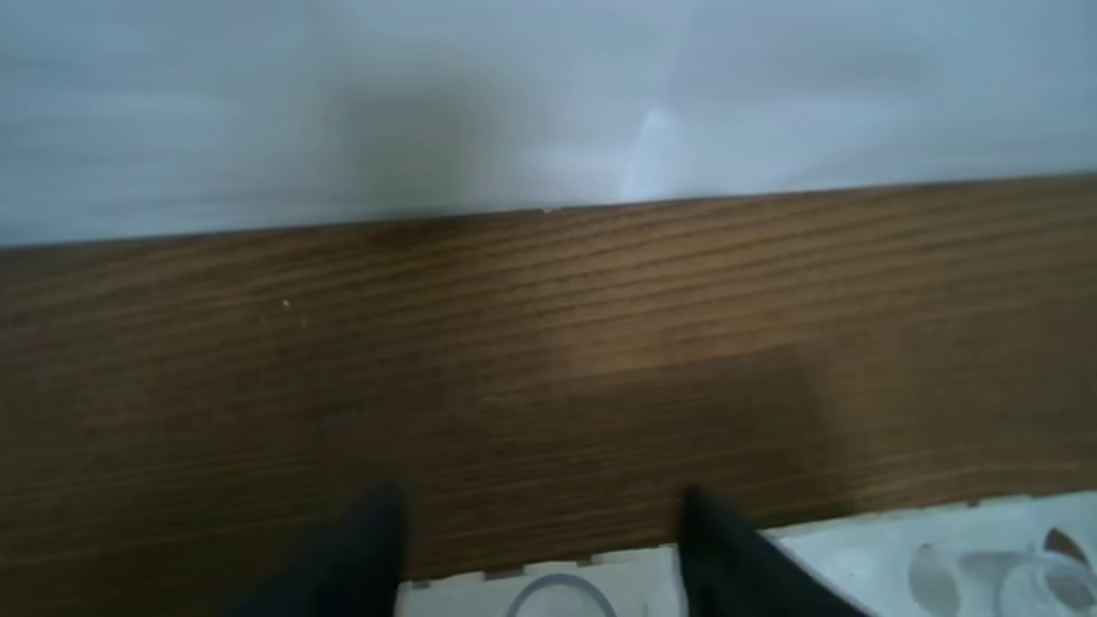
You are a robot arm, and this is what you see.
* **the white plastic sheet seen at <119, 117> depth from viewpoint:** 187 mm
